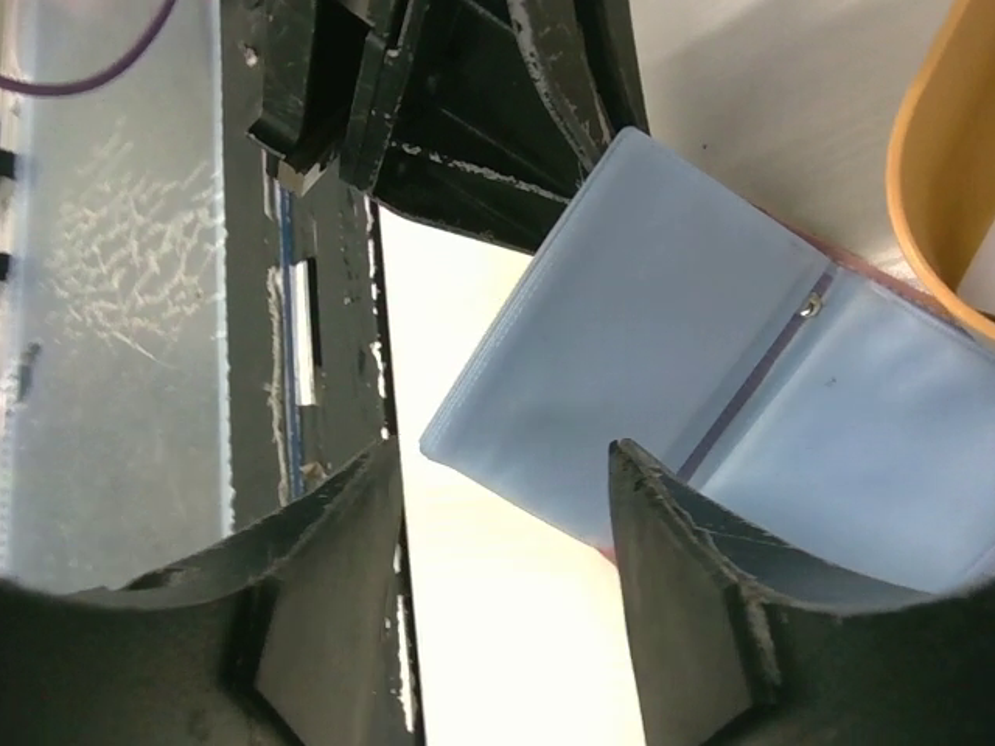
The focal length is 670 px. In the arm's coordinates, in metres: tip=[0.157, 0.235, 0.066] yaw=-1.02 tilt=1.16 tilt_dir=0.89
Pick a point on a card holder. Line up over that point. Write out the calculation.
Card holder: pixel (689, 338)
Where the gripper would land: (569, 454)
Gap right in the picture ≈ 0.030 m
Gap up in the picture ≈ 0.027 m
Picture right, in the arm's axes = (cos(yaw), sin(yaw)) = (cos(-1.02), sin(-1.02)) = (0.523, -0.852)
Picture up, in the arm's axes = (-sin(yaw), cos(yaw)) = (0.852, 0.523)
Move = gap right × picture right + gap up × picture up = 0.030 × (0.523, -0.852) + 0.027 × (0.852, 0.523) = (0.039, -0.011) m
Goal = tip + move = (0.157, 0.235) + (0.039, -0.011) = (0.196, 0.224) m
Distance to move = √(0.039² + (-0.011)²) = 0.041 m
Lined up already (within 0.02 m)? 0.041 ≥ 0.02, so no
